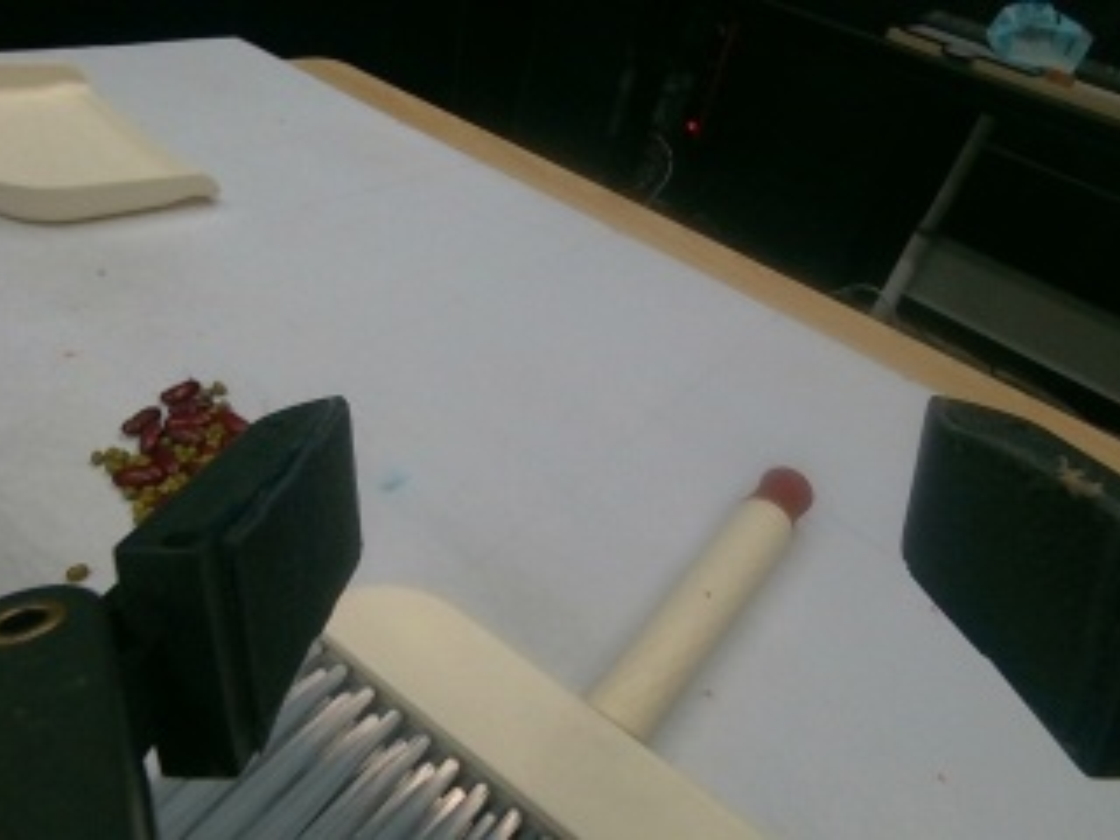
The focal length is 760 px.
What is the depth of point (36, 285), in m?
0.322
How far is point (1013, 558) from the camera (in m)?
0.079
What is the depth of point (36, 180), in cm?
38.4
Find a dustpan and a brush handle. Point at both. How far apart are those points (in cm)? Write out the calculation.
Dustpan: at (8, 127), depth: about 42.1 cm
Brush handle: at (649, 677), depth: about 21.1 cm
Offset in the image plane: about 40.9 cm
Depth offset = 42.1 - 21.1 = 21.0 cm
Total distance = sqrt(offset in the image plane^2 + depth offset^2) = sqrt(40.9^2 + 21.0^2) = 46.0 cm
